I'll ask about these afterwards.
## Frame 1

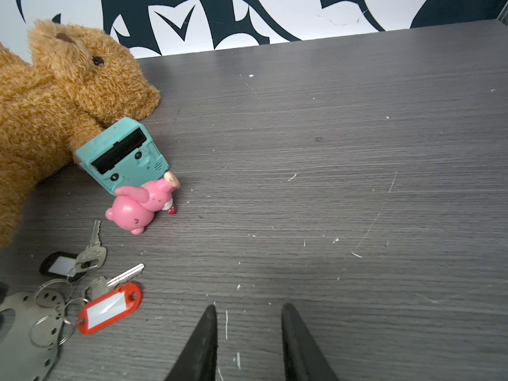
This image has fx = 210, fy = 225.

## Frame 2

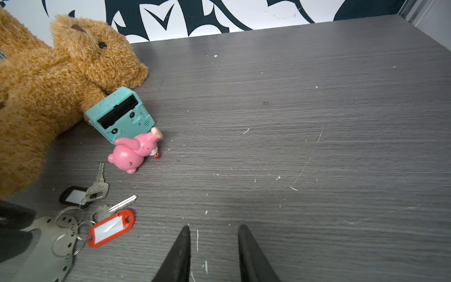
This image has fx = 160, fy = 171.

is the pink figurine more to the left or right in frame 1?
left
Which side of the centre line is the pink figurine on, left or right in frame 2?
left
